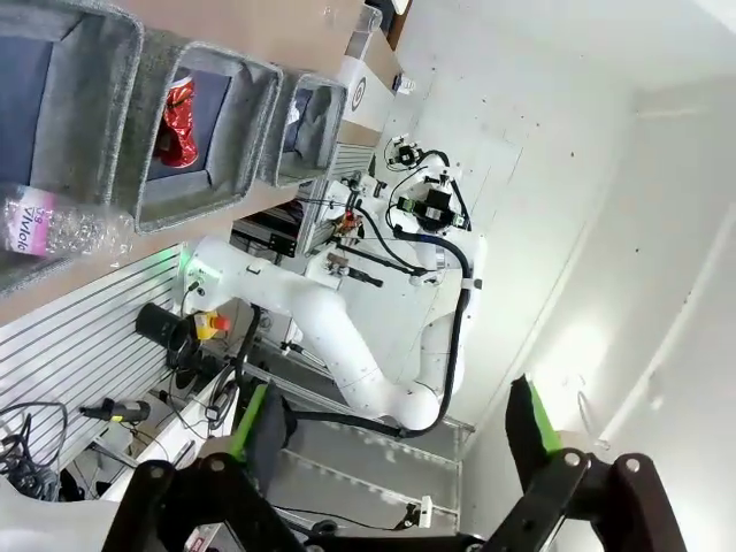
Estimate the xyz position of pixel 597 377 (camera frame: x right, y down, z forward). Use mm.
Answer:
(1458, 616, 2369)

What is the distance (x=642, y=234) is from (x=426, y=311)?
2090mm

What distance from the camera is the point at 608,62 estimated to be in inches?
109.20

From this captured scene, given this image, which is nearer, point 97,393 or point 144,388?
point 97,393

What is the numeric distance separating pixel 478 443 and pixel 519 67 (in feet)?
11.729

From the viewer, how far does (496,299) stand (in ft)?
12.302

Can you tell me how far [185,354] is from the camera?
1.067 metres

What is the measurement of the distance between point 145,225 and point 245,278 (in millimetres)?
539

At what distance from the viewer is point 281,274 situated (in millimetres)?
980

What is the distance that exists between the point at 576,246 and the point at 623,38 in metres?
1.880

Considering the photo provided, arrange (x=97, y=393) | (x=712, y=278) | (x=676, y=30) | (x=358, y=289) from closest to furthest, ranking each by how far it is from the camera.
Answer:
(x=97, y=393)
(x=712, y=278)
(x=676, y=30)
(x=358, y=289)

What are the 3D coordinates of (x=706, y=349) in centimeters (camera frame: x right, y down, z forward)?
(154.7, 30.8, 145.7)

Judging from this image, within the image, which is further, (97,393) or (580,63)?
(580,63)

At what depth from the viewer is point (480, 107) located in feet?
10.795

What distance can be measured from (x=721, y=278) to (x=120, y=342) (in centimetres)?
234.3

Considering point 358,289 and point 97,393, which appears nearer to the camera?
point 97,393

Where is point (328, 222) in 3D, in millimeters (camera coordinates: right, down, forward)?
(-241, -336, 2324)

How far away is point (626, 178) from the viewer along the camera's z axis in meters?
2.906

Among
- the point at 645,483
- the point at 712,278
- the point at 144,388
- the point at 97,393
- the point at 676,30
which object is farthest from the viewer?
the point at 676,30

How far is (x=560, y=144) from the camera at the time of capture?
3241mm

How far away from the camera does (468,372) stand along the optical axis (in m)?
4.086

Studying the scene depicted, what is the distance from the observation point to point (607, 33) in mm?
2378

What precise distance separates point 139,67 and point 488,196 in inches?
135.75
